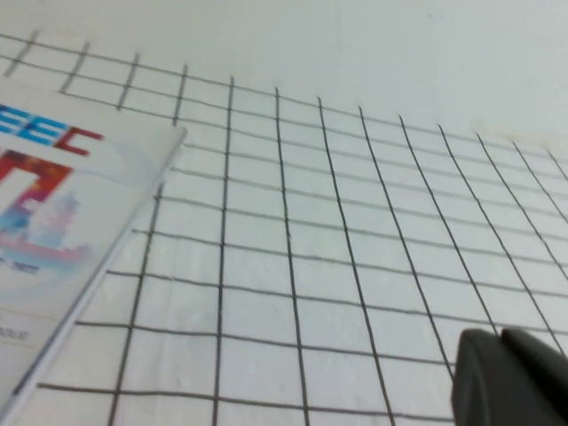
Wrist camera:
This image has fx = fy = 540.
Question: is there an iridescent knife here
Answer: no

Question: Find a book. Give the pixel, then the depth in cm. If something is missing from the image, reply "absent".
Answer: (61, 223), 32.6 centimetres

